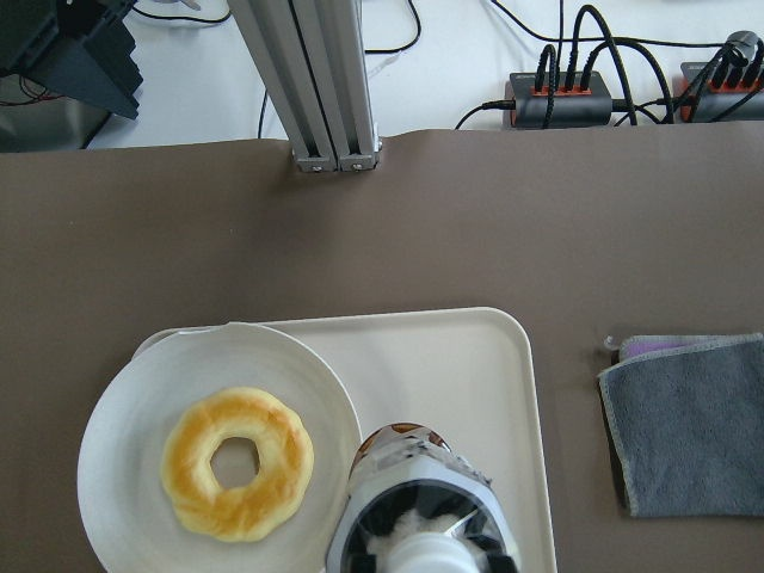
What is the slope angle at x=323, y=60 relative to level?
Around 88°.
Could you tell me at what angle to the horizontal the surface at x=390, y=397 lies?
Around 1°.
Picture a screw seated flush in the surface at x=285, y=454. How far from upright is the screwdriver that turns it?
Around 8°.
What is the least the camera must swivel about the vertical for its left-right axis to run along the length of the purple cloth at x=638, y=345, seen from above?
Around 11°.
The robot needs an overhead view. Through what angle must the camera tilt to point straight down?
Around 12°.
